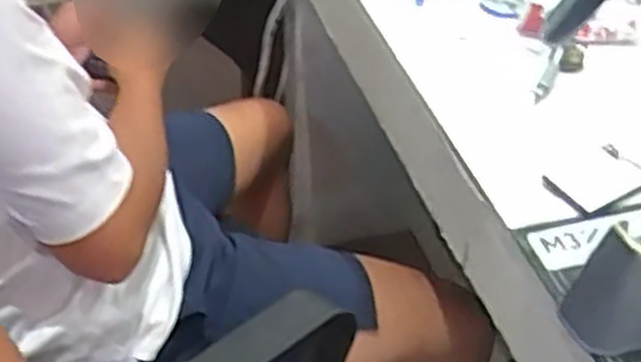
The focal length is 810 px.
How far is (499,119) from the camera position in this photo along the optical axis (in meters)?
0.999

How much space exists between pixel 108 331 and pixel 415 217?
950 millimetres

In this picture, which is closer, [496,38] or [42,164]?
[42,164]

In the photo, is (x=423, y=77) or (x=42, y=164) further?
(x=423, y=77)

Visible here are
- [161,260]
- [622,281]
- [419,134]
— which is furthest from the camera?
[419,134]

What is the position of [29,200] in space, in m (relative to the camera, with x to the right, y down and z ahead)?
(-0.233, 0.016, 0.645)

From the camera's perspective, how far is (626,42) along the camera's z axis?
38.79 inches

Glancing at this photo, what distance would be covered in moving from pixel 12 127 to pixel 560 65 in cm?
58.8

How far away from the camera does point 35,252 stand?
2.281 feet

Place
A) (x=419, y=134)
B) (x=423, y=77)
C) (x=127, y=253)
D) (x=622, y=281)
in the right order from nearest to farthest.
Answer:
1. (x=622, y=281)
2. (x=127, y=253)
3. (x=419, y=134)
4. (x=423, y=77)

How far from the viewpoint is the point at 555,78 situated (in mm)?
915

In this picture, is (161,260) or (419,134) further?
(419,134)

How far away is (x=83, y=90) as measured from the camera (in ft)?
2.258

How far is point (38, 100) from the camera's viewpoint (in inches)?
24.97

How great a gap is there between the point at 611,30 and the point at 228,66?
915 millimetres

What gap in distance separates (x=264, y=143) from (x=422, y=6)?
0.326 m

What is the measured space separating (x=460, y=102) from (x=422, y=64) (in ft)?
0.257

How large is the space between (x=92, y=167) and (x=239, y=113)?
0.550 m

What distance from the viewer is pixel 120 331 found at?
0.757 meters

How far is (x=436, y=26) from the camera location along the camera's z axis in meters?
1.016

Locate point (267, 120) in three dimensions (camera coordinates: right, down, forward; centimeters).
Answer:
(-7.7, -8.8, 118.8)

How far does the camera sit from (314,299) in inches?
29.77

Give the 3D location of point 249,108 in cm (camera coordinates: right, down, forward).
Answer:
(-10.3, -10.5, 118.8)
